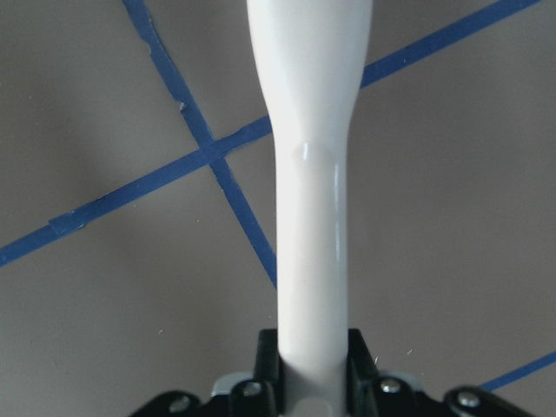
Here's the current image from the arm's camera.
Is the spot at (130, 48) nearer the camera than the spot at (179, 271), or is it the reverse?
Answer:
the spot at (130, 48)
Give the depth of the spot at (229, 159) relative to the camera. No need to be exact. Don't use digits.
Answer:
two hundred twenty-eight millimetres
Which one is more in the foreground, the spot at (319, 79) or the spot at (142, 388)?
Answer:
the spot at (319, 79)
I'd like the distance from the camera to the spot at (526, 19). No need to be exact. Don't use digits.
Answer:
two hundred twenty-two millimetres
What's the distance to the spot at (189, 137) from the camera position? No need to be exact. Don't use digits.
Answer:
two hundred twenty-one millimetres
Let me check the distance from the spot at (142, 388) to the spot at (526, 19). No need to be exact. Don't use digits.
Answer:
three hundred twenty-six millimetres
